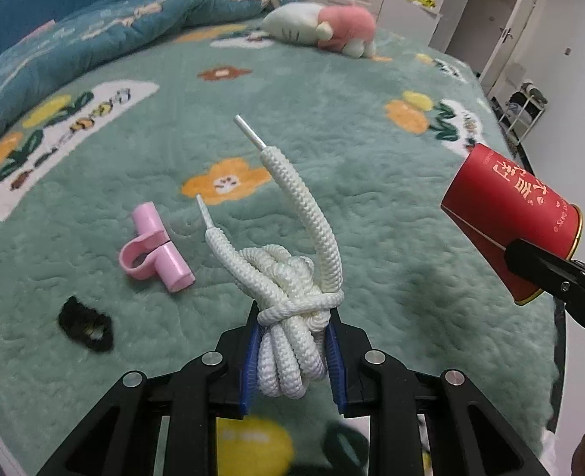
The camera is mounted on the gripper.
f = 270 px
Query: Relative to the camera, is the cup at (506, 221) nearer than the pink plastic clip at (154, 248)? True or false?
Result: true
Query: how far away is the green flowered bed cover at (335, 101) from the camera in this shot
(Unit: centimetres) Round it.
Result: 35 cm
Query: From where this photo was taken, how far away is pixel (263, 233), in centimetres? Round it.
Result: 21 cm
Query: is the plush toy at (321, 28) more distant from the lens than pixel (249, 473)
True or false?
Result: true
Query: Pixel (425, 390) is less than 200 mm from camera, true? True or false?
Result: true
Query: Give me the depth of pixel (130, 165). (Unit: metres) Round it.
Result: 0.24 m
